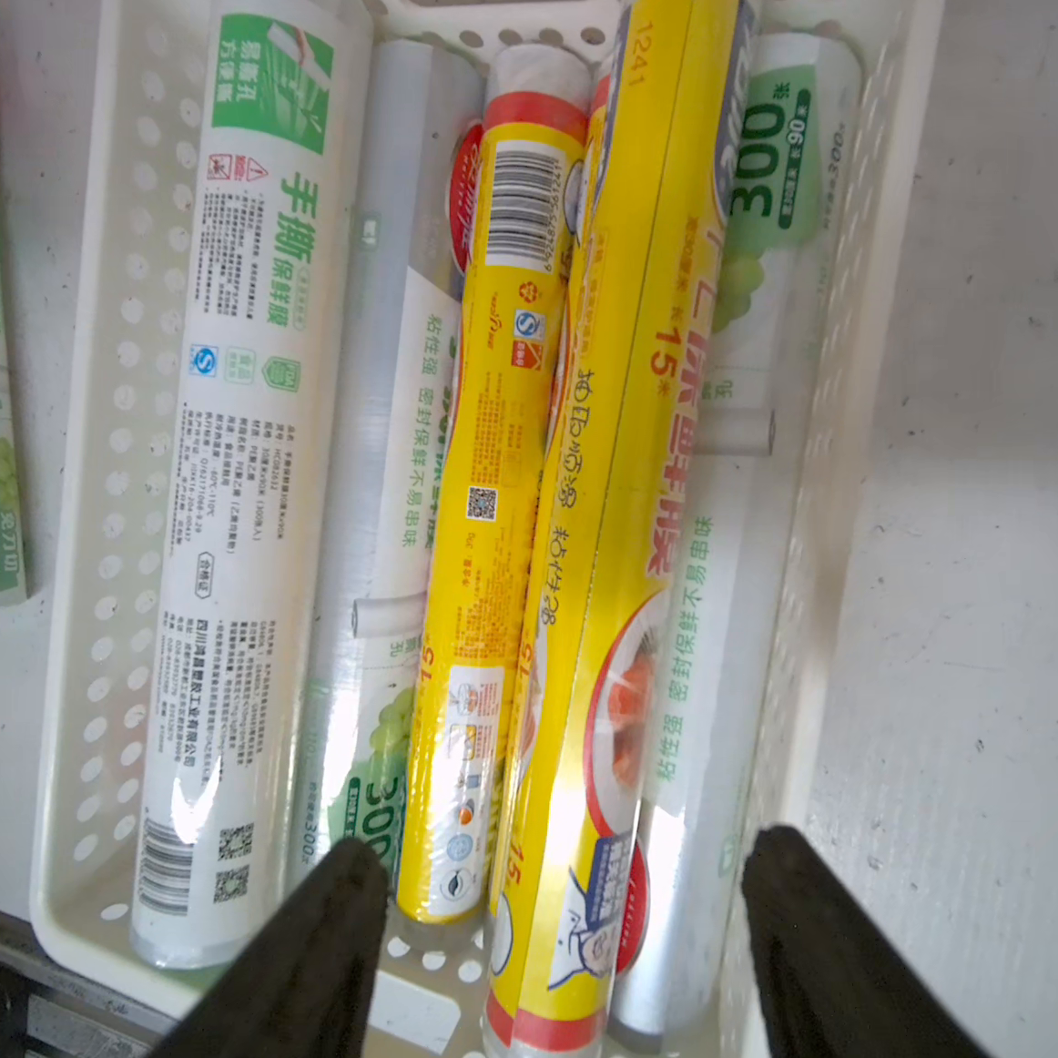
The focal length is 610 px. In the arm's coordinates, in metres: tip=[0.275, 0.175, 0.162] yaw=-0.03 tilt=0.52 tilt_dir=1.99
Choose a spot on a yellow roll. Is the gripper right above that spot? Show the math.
Yellow roll: at (611, 521)
Going straight down, the gripper lands at: (635, 721)
Error right in the picture ≈ -0.007 m
Error up in the picture ≈ 0.055 m
Picture right, in the arm's axes = (cos(yaw), sin(yaw)) = (cos(-0.03), sin(-0.03)) = (1.000, -0.030)
Picture up, in the arm's axes = (-sin(yaw), cos(yaw)) = (0.030, 1.000)
Move = error right · picture right + error up · picture up = -0.007 · (1.000, -0.030) + 0.055 · (0.030, 1.000) = (-0.005, 0.055) m
New position = tip + move = (0.275, 0.175) + (-0.005, 0.055) = (0.270, 0.230) m
Length of the move = √((-0.005)² + 0.055²) = 0.055 m
Lined up (within 0.02 m)? 0.055 ≥ 0.02, so no
